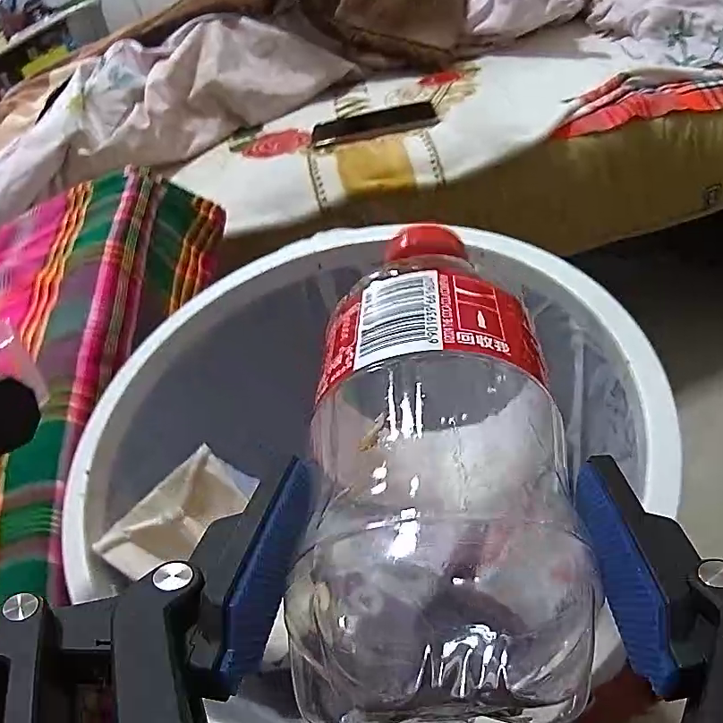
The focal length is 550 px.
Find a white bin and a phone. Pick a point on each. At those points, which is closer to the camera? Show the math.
White bin: at (228, 372), depth ≈ 26.6 cm
Phone: at (417, 114), depth ≈ 64.9 cm
Depths: 26.6 < 64.9
Answer: white bin
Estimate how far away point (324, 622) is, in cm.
8.0
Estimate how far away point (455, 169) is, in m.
0.575
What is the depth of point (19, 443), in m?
0.105
